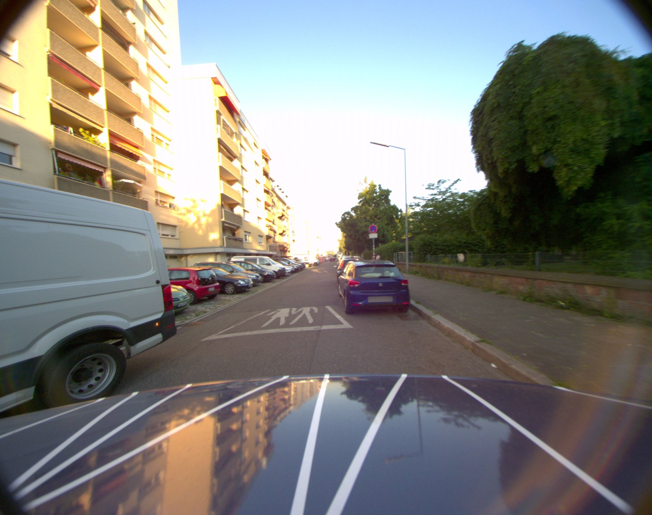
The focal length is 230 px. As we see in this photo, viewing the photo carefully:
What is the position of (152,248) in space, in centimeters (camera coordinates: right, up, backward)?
(-280, 19, -367)

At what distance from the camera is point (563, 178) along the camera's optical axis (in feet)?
12.7

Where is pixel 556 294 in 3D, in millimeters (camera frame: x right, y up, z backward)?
(5127, -771, -5116)

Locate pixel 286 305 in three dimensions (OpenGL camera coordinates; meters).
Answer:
(-1.51, -1.68, -8.49)

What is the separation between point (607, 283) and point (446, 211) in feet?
42.7

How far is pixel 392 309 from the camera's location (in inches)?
216

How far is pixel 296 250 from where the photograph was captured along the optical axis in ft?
186

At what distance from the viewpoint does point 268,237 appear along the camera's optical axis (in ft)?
127

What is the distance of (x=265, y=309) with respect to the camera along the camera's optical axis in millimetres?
8066

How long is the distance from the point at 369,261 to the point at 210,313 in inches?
1138

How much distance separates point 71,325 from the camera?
2.57 meters

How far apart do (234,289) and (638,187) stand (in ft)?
44.5

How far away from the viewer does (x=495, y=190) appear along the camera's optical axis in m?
5.65

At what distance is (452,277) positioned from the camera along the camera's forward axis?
9.79 meters

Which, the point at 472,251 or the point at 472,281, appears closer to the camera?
the point at 472,281

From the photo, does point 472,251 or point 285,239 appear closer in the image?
point 472,251

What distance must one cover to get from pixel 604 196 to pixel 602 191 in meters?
0.36

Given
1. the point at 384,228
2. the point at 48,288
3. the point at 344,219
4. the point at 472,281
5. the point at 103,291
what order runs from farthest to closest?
the point at 344,219
the point at 384,228
the point at 472,281
the point at 103,291
the point at 48,288

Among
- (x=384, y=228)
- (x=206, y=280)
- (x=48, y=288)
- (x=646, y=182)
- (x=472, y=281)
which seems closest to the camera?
(x=48, y=288)

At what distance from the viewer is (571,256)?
30.5 ft

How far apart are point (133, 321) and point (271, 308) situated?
508cm

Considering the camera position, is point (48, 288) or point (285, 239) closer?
point (48, 288)

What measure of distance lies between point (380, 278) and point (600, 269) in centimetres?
540
